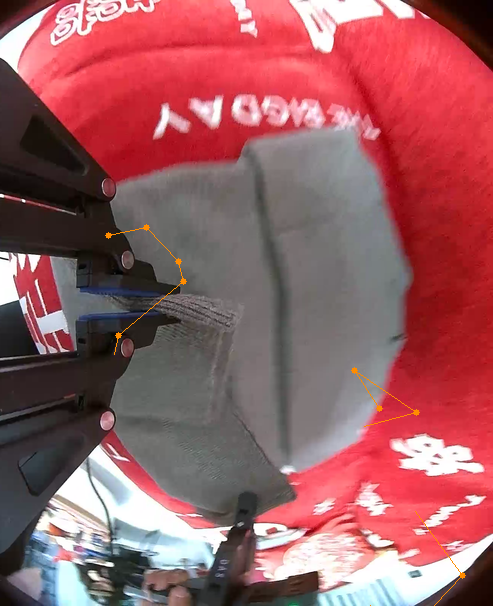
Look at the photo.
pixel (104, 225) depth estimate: 6.6 cm.
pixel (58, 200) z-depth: 5.5 cm.
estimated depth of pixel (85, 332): 6.7 cm.
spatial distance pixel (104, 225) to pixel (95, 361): 4.4 cm.
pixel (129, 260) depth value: 8.2 cm.
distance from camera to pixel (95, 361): 6.4 cm.
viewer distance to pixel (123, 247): 7.8 cm.
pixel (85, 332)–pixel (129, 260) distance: 3.2 cm.
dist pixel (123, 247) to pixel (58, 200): 3.1 cm.
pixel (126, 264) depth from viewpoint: 8.1 cm.
